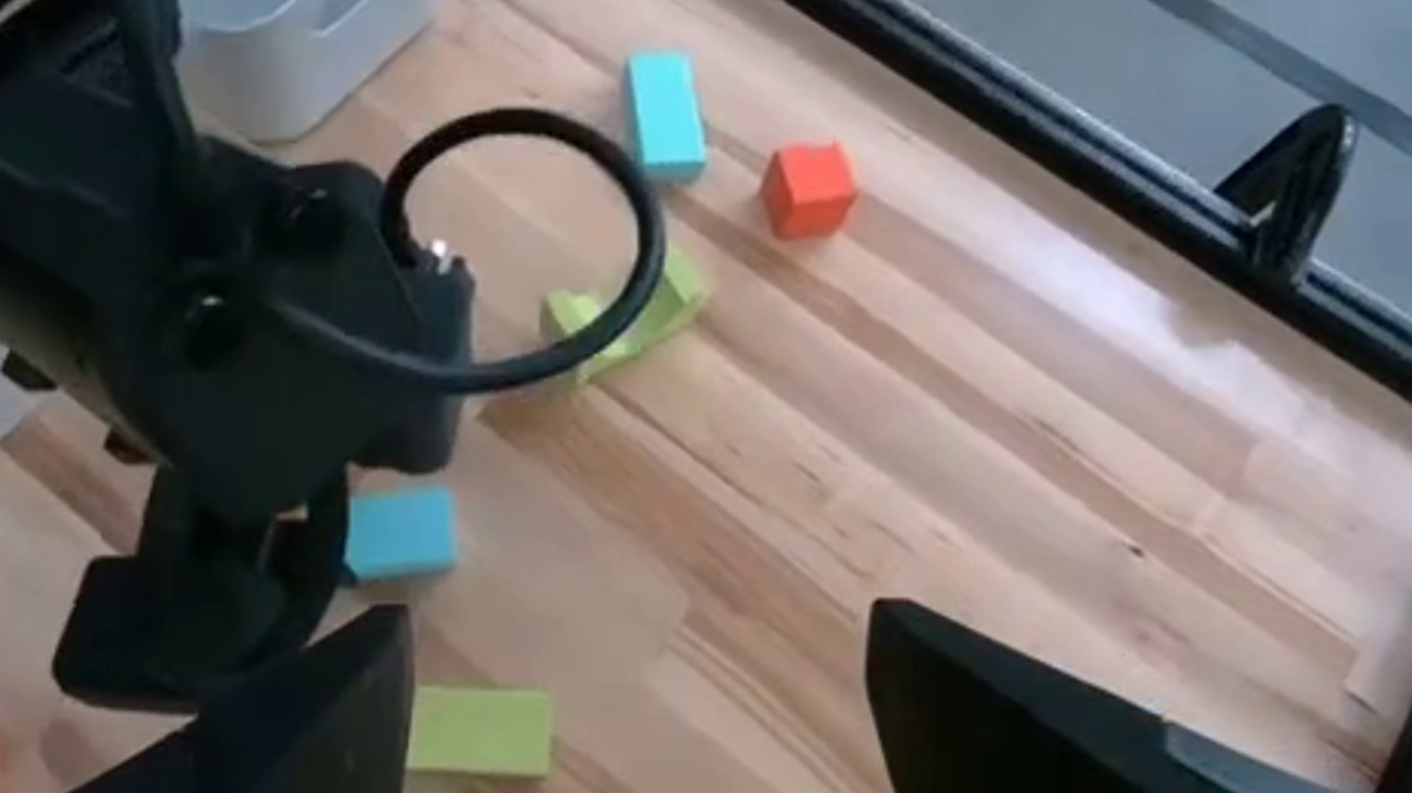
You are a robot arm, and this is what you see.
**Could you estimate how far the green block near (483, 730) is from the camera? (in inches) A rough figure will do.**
14

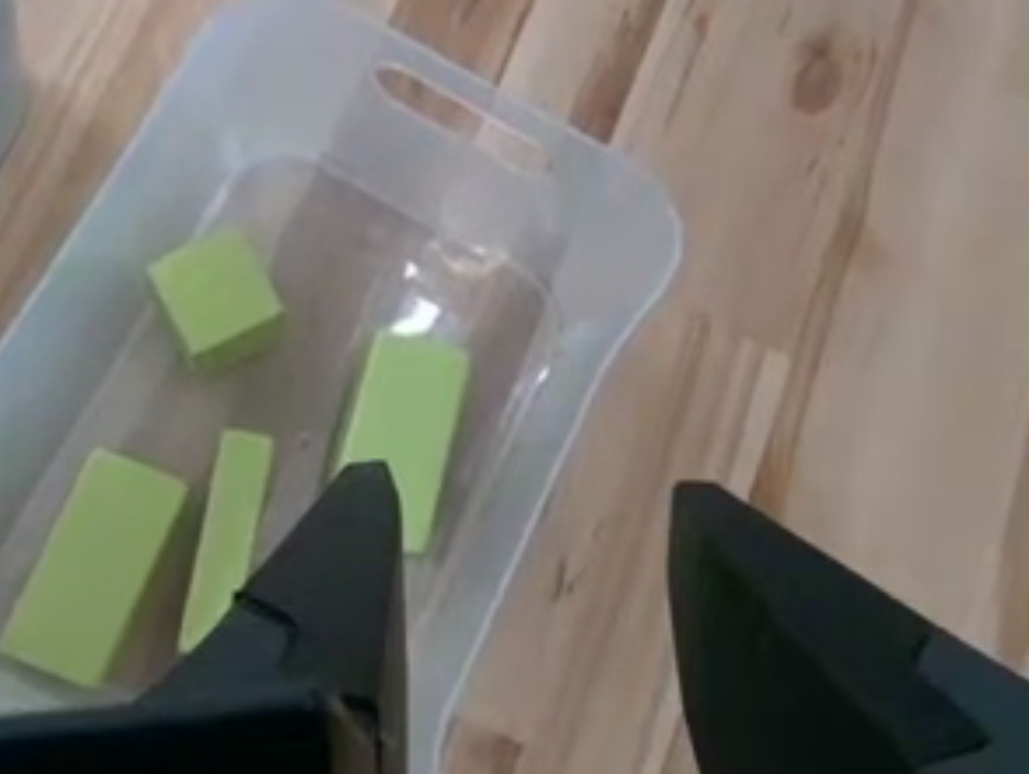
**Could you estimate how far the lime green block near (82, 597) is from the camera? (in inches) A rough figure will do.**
12

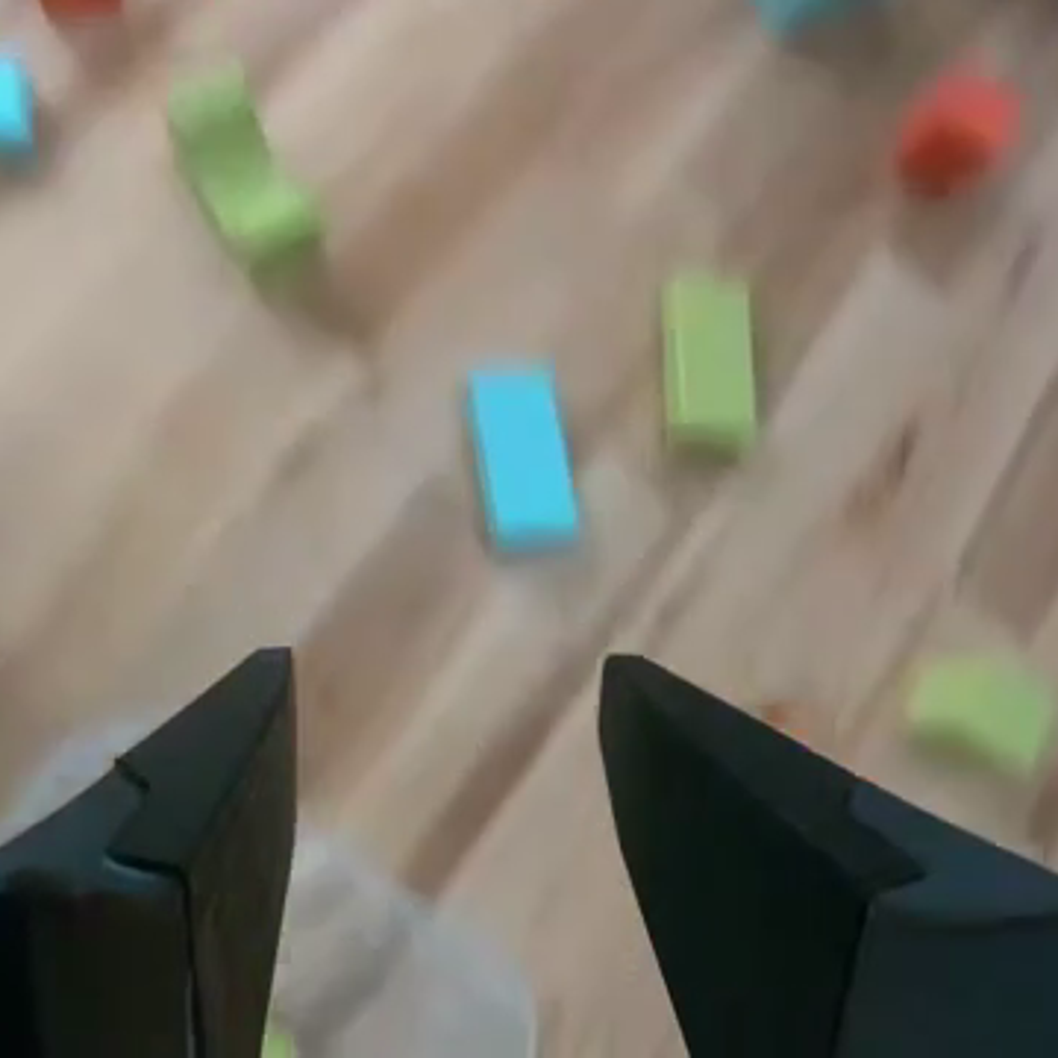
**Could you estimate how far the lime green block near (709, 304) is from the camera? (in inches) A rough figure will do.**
14

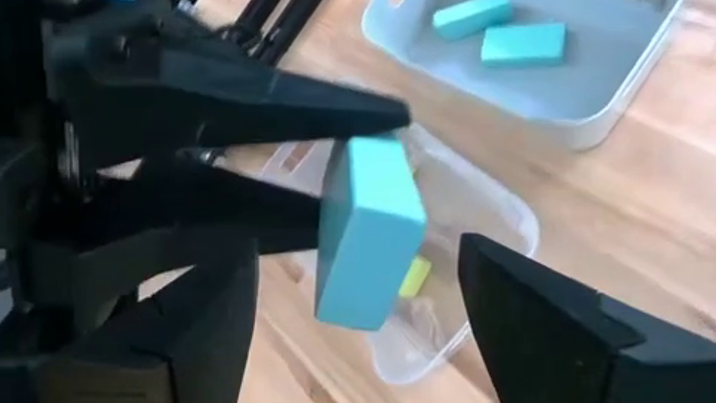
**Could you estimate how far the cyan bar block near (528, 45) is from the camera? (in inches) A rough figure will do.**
15

